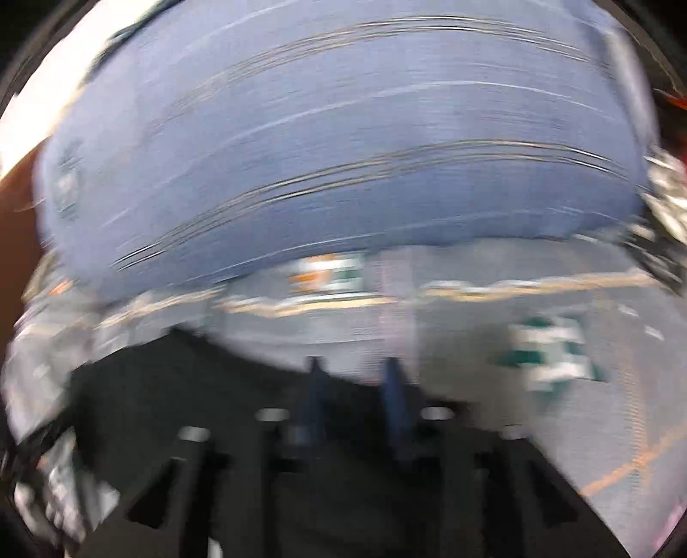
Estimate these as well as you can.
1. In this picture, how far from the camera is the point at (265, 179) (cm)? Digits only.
26.2
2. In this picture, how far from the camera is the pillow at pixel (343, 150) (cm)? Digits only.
24.2
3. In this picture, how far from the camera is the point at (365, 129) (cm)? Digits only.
22.7
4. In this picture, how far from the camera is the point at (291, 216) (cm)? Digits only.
28.9
